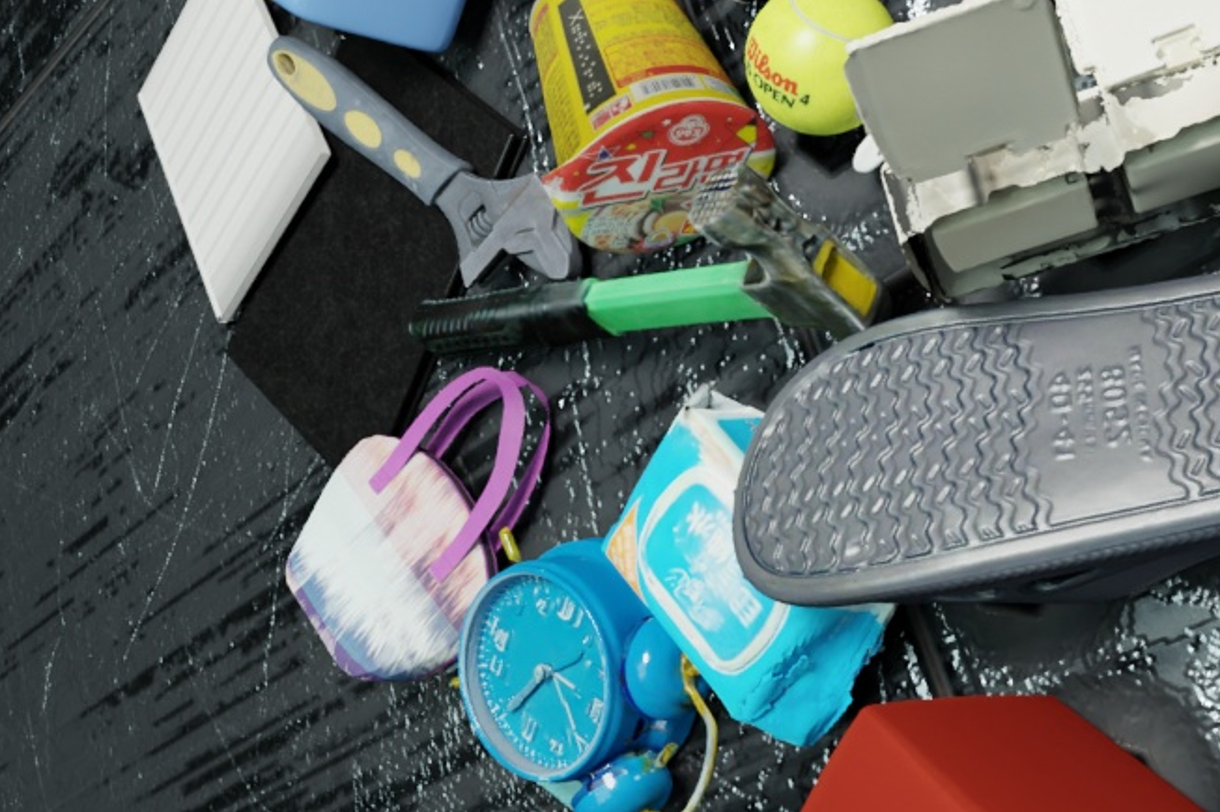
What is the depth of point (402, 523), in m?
0.861
